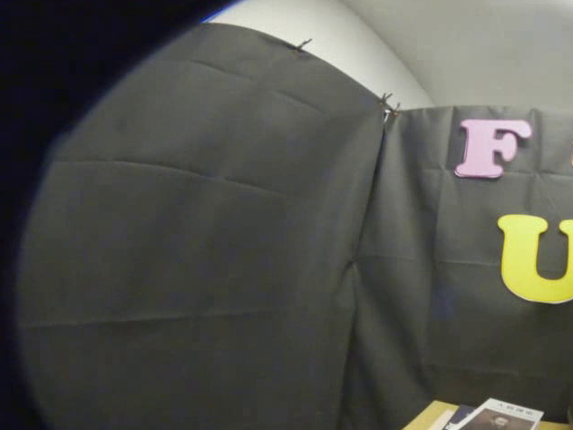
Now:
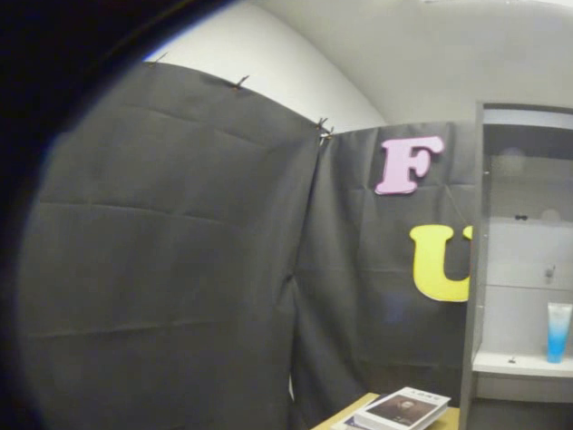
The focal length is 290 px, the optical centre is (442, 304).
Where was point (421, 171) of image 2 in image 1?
[508, 155]
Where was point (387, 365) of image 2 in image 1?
[462, 371]
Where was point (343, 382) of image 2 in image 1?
[406, 389]
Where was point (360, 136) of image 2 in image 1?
[433, 114]
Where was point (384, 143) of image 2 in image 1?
[463, 123]
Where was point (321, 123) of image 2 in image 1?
[385, 99]
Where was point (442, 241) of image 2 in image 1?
[535, 234]
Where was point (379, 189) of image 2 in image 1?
[459, 171]
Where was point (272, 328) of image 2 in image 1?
[327, 324]
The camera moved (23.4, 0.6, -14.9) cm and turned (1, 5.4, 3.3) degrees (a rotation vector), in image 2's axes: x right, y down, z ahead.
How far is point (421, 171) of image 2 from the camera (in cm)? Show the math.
In image 1: (508, 155)
Lens distortion: too large to triangulate
Estimated depth ~ 123.1 cm
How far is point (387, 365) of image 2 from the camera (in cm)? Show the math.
In image 1: (462, 371)
Lens distortion: too large to triangulate
Estimated depth ~ 125.7 cm
